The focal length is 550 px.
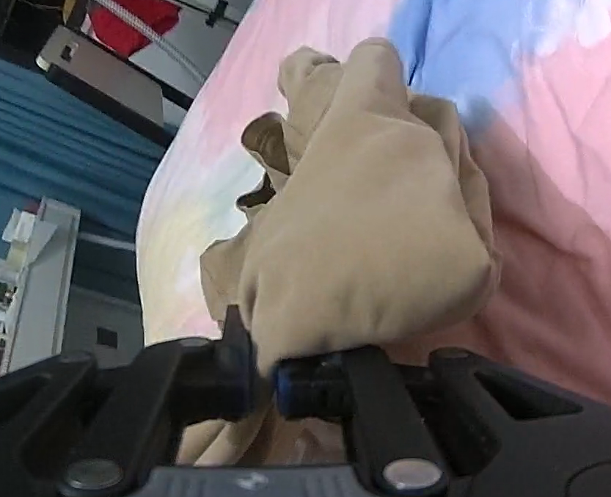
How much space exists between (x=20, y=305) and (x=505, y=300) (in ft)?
5.168

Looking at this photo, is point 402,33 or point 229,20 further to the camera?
point 229,20

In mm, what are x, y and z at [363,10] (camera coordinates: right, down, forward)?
(60, -229, 494)

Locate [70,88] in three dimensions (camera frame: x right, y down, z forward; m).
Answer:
(-0.536, -0.361, 1.129)

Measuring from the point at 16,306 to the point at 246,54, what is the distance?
1220 mm

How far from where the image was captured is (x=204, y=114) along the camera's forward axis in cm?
76.1

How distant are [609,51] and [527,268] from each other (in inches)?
4.90

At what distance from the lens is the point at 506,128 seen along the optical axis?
0.991ft

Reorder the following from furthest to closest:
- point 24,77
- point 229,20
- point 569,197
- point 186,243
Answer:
point 24,77
point 229,20
point 186,243
point 569,197

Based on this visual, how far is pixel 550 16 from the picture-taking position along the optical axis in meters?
0.290

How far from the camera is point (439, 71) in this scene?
370mm

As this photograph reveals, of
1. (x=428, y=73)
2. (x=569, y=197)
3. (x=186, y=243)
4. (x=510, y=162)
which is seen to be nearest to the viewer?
(x=569, y=197)

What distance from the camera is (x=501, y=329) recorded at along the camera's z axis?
0.855 feet

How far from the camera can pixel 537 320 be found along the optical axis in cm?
24.8

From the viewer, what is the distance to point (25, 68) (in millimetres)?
1743

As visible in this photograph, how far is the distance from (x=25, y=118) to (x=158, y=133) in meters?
0.893

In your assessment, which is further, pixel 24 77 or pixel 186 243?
pixel 24 77

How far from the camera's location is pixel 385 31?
0.448m

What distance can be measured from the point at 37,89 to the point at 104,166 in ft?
1.322

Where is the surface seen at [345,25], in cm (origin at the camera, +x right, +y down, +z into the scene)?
(4.3, -22.1, 51.2)

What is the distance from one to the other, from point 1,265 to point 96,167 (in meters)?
0.539

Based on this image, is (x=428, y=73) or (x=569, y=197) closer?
(x=569, y=197)

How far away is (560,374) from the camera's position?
0.229 m
